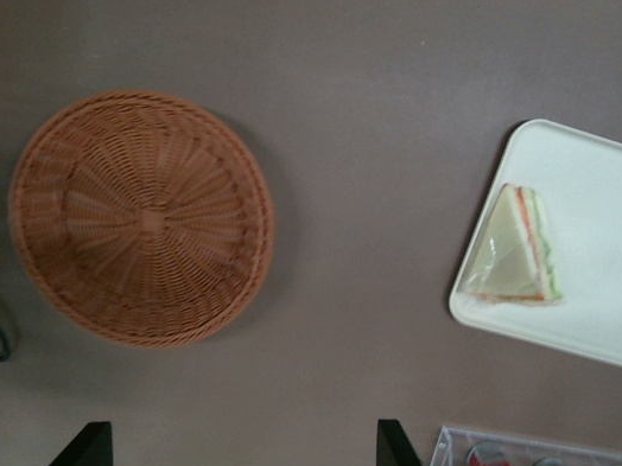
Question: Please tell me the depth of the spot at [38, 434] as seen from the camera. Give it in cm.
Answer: 63.0

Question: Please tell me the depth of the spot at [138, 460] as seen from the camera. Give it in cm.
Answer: 64.1

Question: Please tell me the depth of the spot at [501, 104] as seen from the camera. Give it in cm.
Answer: 53.9

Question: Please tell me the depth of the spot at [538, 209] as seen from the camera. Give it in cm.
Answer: 56.3

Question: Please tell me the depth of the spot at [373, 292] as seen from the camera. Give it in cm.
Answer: 58.9

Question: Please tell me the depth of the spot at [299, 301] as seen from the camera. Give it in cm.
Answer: 59.0

